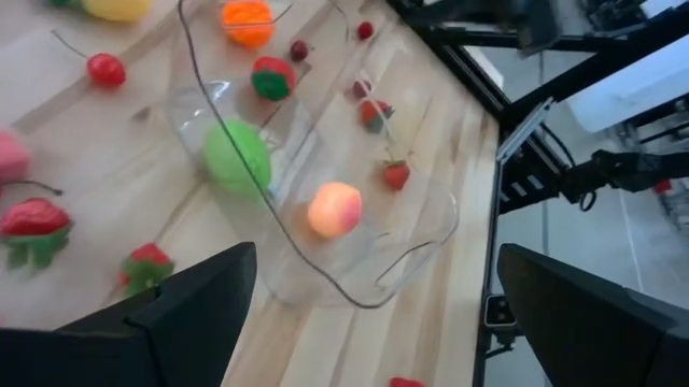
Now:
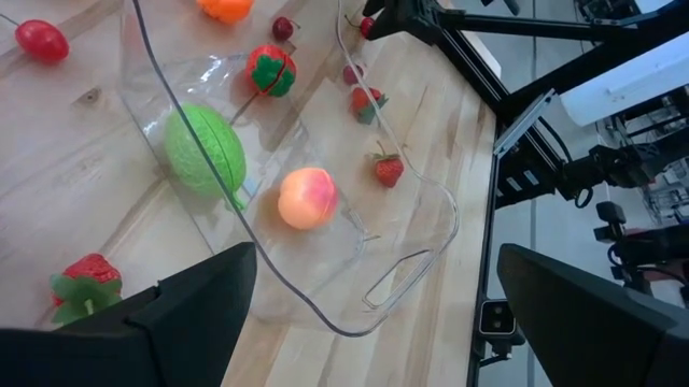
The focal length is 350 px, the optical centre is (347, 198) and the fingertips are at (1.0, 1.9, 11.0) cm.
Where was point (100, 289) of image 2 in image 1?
[156, 271]
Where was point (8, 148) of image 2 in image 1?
[81, 157]
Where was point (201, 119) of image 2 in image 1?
[236, 131]
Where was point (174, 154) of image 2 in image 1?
[213, 161]
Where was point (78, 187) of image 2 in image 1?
[134, 188]
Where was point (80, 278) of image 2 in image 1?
[142, 261]
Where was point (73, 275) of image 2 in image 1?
[136, 259]
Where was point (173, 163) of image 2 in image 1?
[212, 169]
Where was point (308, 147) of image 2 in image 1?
[322, 155]
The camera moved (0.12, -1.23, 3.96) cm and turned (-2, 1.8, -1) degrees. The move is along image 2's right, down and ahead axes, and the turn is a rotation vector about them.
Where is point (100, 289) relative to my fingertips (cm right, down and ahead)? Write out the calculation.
Same point in image 1: (156, 271)
Lens distortion: small
With the camera's turn undone = (156, 271) rotated by (2, -1.8, 1) degrees = (142, 256)
Shift in x = 142 - 100 = 42 px
Pixels from centre = 142 - 347 = -205 px
Depth = (focal length * move right - pixels from centre * move ahead) / shift = (350 * 0.12 - (-205) * 3.96) / 42 = (42 - (-811.8)) / 42 = 853.8 / 42 = 20.3 cm
Right of the camera ~ -14.5 cm
Down from the camera ~ 5.4 cm
Offset = (right, down, depth) - fingertips = (-14.5, 5.4, 20.3) - (1.0, 1.9, 11.0) = (-15.5, 3.5, 9.3) cm
Would the fingertips close on that exact spot? no
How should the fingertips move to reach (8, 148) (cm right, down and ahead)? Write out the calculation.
Same point in image 1: (81, 157)
Lens distortion: small
With the camera's turn undone = (81, 157) rotated by (2, -1.8, 1) degrees = (63, 138)
Shift in x = 63 - 8 = 55 px
Pixels from centre = 63 - 347 = -284 px
Depth = (focal length * move right - pixels from centre * move ahead) / shift = (350 * 0.12 - (-284) * 3.96) / 55 = (42 - (-1124.64)) / 55 = 1166.64 / 55 = 21.2 cm
Right of the camera ~ -20.8 cm
Down from the camera ~ -3.0 cm
Offset = (right, down, depth) - fingertips = (-20.8, -3.0, 21.2) - (1.0, 1.9, 11.0) = (-21.8, -4.9, 10.2) cm
Would the fingertips close on that exact spot? no
